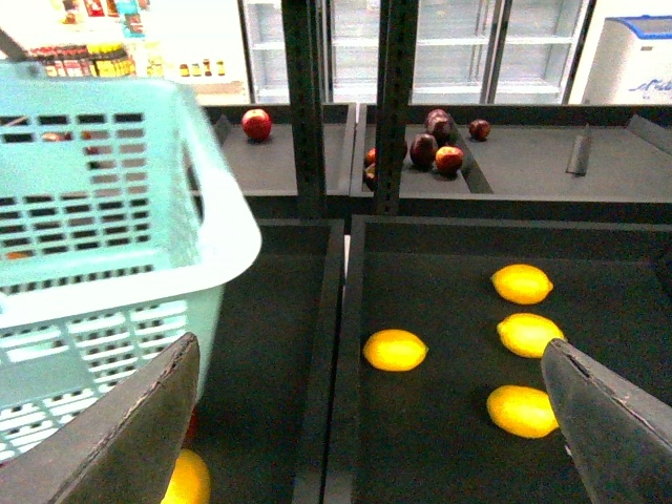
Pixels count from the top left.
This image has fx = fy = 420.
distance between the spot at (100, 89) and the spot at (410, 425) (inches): 18.9
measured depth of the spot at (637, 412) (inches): 2.9
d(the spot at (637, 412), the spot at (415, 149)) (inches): 43.2
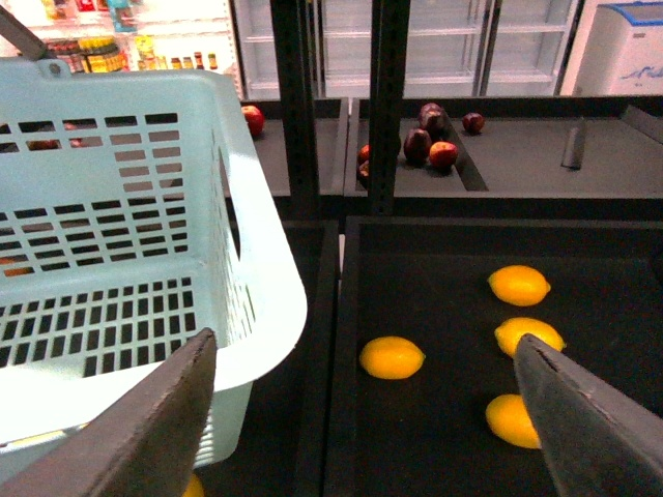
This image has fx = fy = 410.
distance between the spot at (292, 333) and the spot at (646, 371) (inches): 24.9
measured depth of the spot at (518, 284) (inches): 26.5
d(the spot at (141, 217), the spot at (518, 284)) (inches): 22.4
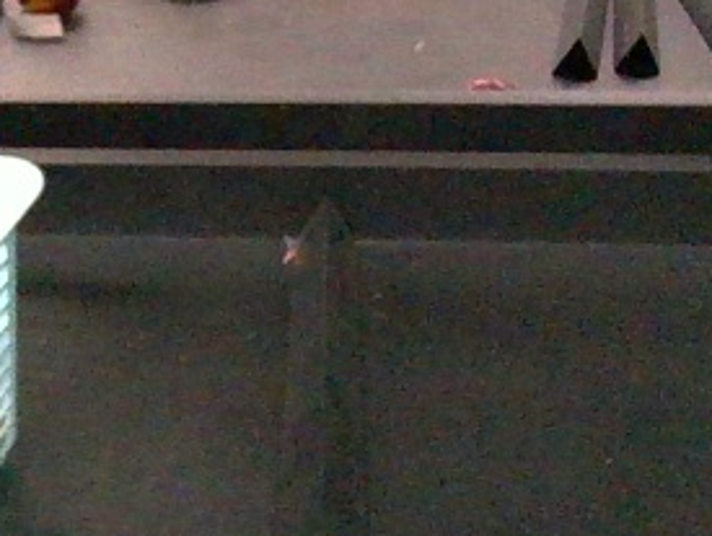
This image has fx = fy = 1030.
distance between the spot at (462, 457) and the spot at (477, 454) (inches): 0.4
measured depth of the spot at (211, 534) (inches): 23.7
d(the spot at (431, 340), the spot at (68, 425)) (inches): 10.5
